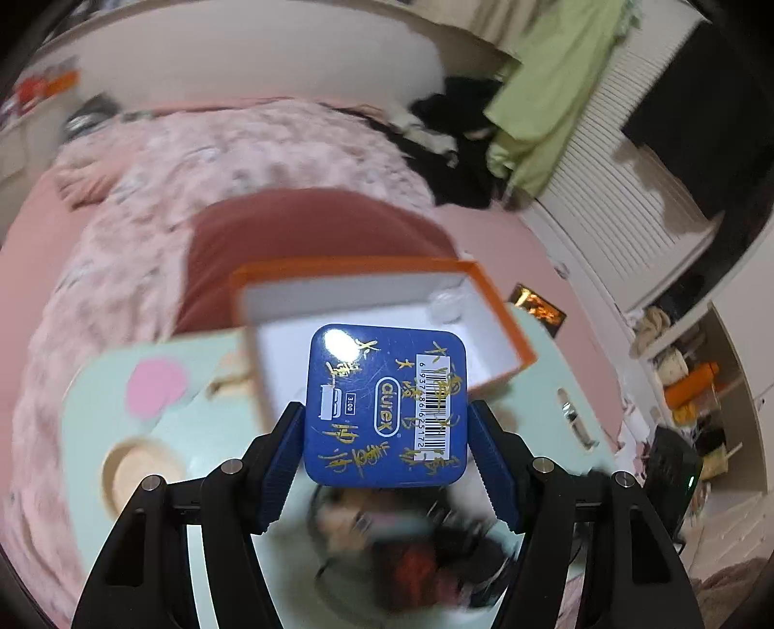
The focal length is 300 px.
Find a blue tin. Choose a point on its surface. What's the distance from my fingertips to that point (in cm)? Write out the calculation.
Where the fingertips would meet: pixel (386, 406), depth ~ 13.1 cm
Blue tin: pixel (385, 392), depth ~ 9.4 cm
Forward = object depth - fingertip depth = 9.4 - 13.1 = -3.7 cm
Right of the fingertips ~ 0.0 cm
Down from the fingertips ~ -1.5 cm
Straight-line distance = sqrt(forward**2 + right**2 + down**2) = sqrt((-3.7)**2 + 0.0**2 + (-1.5)**2) = 4.0 cm
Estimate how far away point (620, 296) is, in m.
0.716
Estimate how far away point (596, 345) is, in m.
0.735
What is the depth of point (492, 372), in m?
0.291
